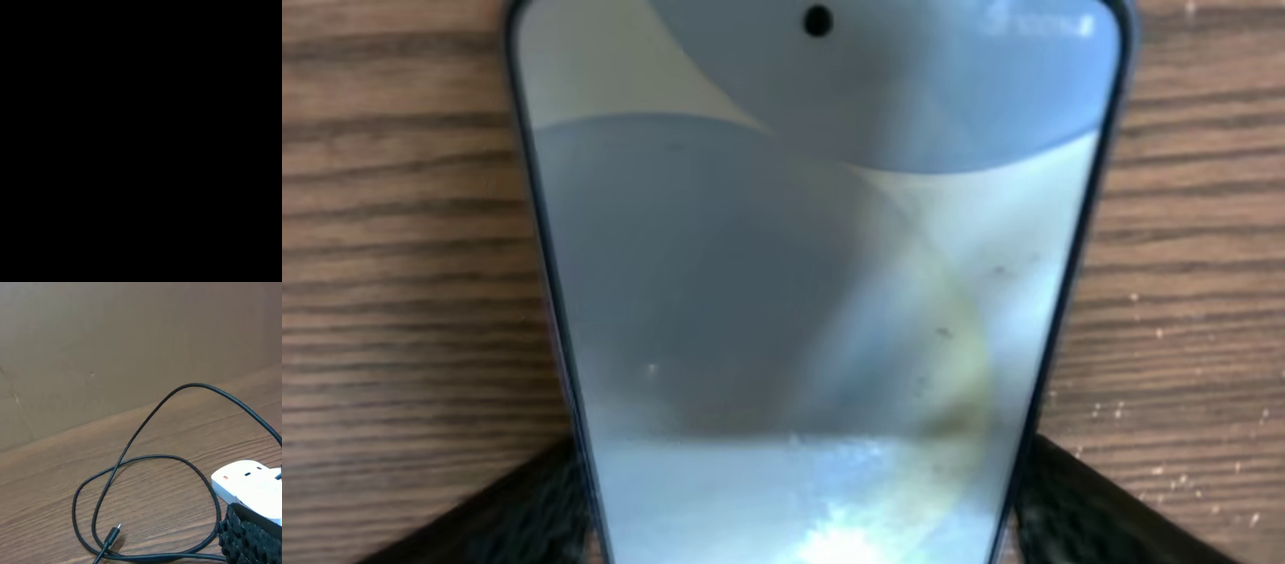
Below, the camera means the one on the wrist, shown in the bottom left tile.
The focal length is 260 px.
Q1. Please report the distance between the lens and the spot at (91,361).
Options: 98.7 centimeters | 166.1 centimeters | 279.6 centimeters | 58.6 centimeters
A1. 58.6 centimeters

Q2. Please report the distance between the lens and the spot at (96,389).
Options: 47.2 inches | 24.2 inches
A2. 24.2 inches

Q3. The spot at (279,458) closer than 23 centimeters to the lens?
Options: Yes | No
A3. No

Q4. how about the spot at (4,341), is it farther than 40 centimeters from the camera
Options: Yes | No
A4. Yes

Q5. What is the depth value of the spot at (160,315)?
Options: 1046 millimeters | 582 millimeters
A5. 582 millimeters

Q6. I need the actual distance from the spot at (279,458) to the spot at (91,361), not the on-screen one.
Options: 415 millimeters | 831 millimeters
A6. 415 millimeters

